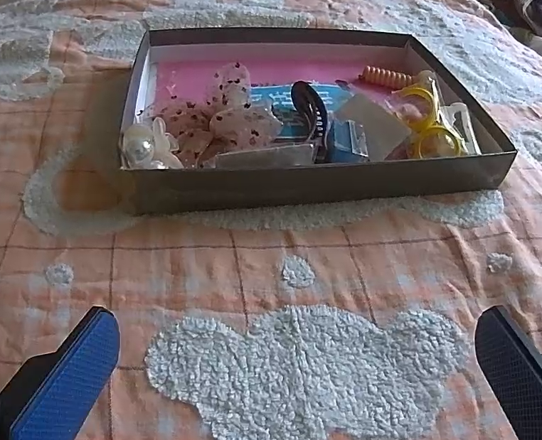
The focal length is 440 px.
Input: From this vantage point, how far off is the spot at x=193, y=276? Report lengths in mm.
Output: Around 256mm.
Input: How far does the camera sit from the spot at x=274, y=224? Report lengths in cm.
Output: Around 29cm.
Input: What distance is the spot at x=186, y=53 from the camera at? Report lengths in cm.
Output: Around 43cm.
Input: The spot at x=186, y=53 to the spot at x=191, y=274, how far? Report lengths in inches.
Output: Around 11in.
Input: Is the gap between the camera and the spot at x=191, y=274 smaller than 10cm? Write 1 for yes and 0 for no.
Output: 0
